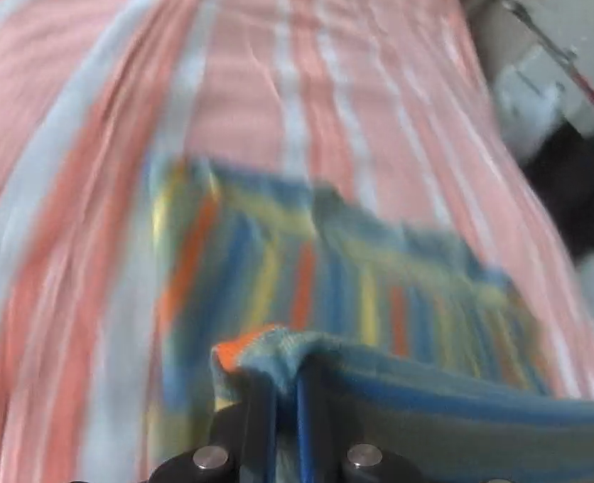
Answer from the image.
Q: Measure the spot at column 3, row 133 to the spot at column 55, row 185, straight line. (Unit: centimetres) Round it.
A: 5 centimetres
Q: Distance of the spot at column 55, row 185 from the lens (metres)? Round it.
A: 0.22 metres
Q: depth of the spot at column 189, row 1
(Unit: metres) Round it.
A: 0.45 metres
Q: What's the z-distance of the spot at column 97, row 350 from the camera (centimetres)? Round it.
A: 18 centimetres
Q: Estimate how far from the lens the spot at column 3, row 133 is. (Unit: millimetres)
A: 214 millimetres
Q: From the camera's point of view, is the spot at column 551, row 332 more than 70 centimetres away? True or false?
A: false
